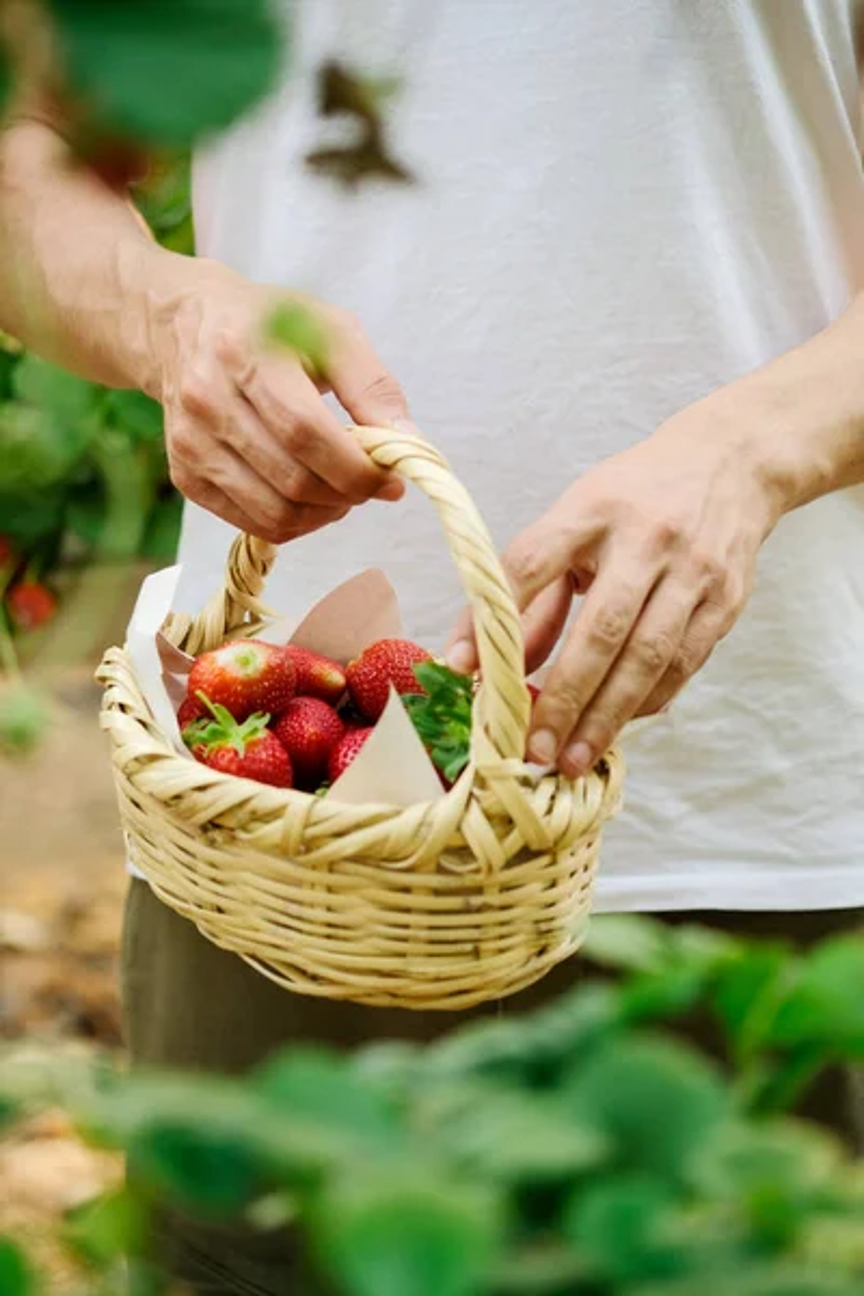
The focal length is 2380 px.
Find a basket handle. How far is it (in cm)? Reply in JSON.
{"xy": [469, 562], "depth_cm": 96.8}
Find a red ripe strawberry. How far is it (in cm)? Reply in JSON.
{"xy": [245, 677], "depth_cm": 117.4}
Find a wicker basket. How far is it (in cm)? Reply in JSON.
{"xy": [372, 860], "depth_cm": 98.2}
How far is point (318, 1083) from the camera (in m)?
0.58
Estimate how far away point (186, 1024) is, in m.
1.34
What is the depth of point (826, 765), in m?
1.27
